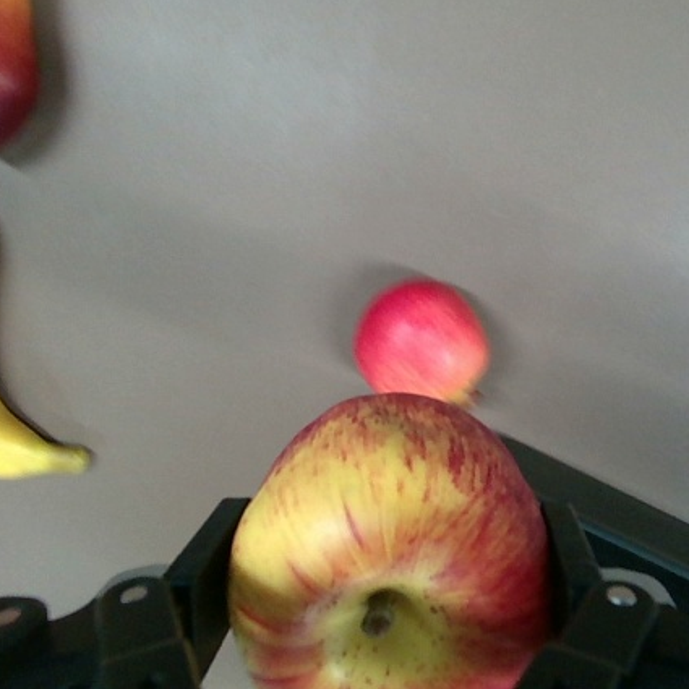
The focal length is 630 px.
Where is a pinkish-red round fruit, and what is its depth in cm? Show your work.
Location: (420, 341)
Endpoints: (358, 327), (489, 348)
Apparent span = √((489 - 358)² + (348 - 327)²) = 133 px
Real span ≈ 7.7 cm
Depth = focal length × real span / apparent span = 630 × 7.7 / 133 = 36.5 cm
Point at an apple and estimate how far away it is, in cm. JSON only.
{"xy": [388, 568], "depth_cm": 11.7}
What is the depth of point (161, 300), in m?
0.425
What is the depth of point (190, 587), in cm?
12.0
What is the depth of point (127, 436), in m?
0.446
